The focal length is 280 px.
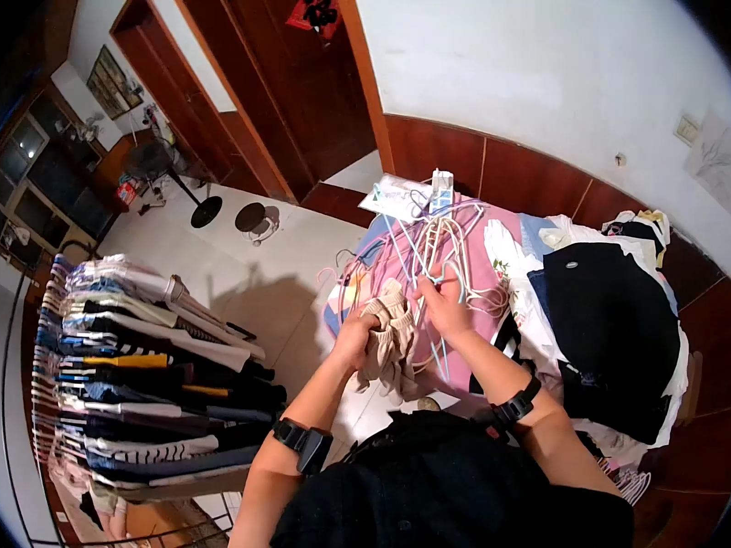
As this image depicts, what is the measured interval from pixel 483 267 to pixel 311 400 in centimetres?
62.2

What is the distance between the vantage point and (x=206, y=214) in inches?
96.39

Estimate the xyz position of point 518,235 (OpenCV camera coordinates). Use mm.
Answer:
(485, -128, 794)

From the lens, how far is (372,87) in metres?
0.89

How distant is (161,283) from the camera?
0.77 meters

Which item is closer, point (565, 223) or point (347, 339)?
point (347, 339)

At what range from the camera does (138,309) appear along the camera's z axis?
0.64 metres

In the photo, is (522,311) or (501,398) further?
(522,311)

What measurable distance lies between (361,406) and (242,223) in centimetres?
158.5

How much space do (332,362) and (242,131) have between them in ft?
5.62

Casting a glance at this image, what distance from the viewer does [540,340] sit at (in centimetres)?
52.9

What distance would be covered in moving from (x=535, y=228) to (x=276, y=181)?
1.74 m

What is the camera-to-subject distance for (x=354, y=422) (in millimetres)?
1292

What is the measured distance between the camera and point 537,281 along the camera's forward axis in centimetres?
61.7

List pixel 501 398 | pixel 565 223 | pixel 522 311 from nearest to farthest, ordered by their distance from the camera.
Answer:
pixel 501 398 < pixel 522 311 < pixel 565 223

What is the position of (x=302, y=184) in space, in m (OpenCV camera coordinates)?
(-0.498, -0.719, 2.122)

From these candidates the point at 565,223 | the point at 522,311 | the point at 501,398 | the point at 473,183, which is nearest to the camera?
the point at 501,398

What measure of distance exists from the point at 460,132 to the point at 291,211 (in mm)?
1564

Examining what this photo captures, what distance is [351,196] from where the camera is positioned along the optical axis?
7.366 ft

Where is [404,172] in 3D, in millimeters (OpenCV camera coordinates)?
(176, -458, 1207)

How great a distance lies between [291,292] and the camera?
188.2cm

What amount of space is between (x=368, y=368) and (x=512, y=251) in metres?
0.56

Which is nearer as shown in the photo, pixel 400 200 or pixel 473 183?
pixel 400 200
